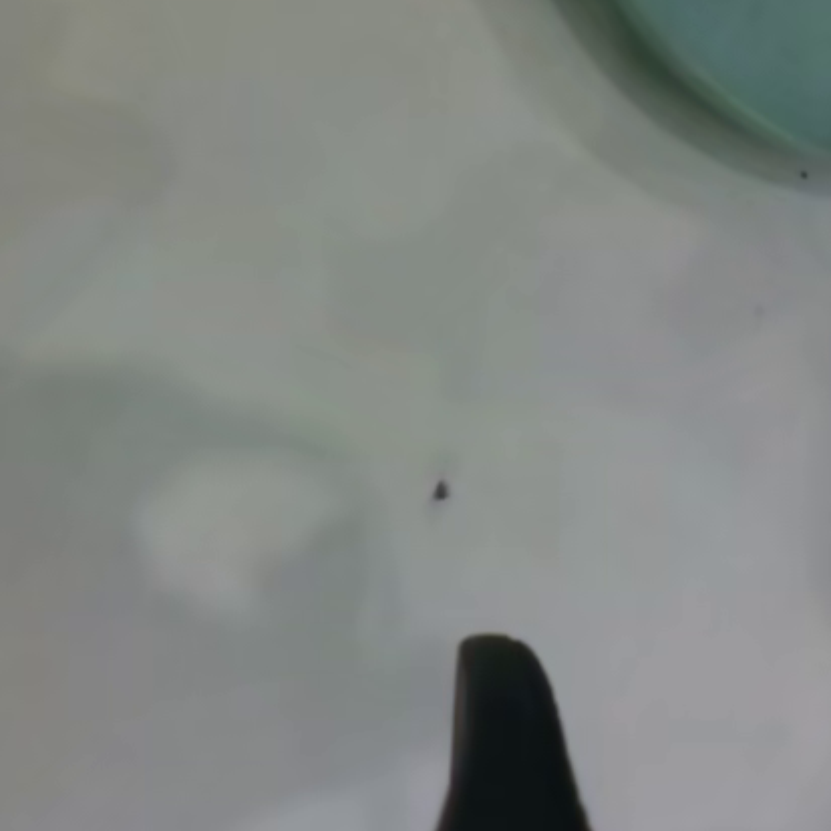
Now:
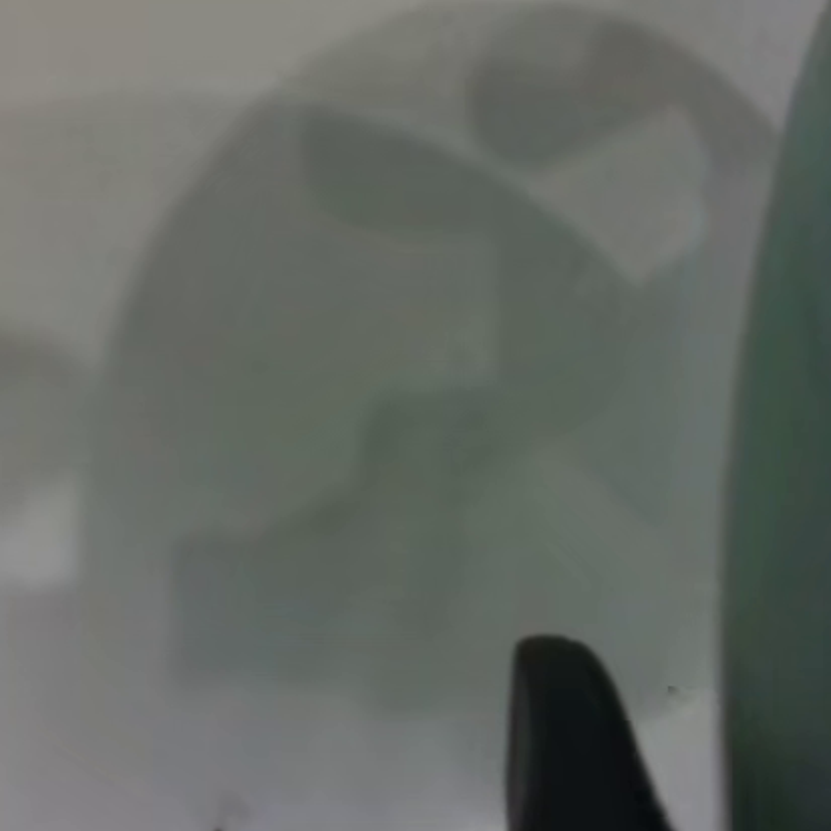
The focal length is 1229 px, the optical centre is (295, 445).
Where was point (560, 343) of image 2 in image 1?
[610, 102]
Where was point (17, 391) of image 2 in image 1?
[239, 251]
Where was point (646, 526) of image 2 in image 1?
[714, 218]
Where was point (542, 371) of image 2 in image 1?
[601, 127]
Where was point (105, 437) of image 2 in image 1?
[303, 265]
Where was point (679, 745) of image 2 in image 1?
[781, 372]
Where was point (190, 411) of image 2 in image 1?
[353, 232]
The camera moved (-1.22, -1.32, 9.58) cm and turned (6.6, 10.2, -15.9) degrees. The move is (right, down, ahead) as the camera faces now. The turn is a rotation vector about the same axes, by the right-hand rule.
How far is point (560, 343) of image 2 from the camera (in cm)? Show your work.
In image 1: (610, 102)
Lens distortion: small
Corrected for the turn = (610, 102) rotated by (-6.6, -10.2, 15.9) degrees = (441, 322)
Parallax in x = 441 − 560 = -119 px
Pixels from centre = 441 − 295 = 146 px
Depth = (focal length × move right − pixels from centre × move ahead) / parallax = (1229 × (-1.22) − 146 × 9.58) / (-119) = (-1499.38 − 1398.68) / (-119) = -2898.06 / (-119) = 24.4 cm
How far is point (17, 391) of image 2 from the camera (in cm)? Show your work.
In image 1: (239, 251)
Lens distortion: small
Corrected for the turn = (239, 251) rotated by (-6.6, -10.2, 15.9) degrees = (57, 352)
Parallax in x = 57 − 17 = 40 px
Pixels from centre = 57 − 295 = -238 px
Depth = (focal length × move right − pixels from centre × move ahead) / parallax = (1229 × (-1.22) − (-238) × 9.58) / 40 = (-1499.38 − (-2280.04)) / 40 = 780.66 / 40 = 19.5 cm
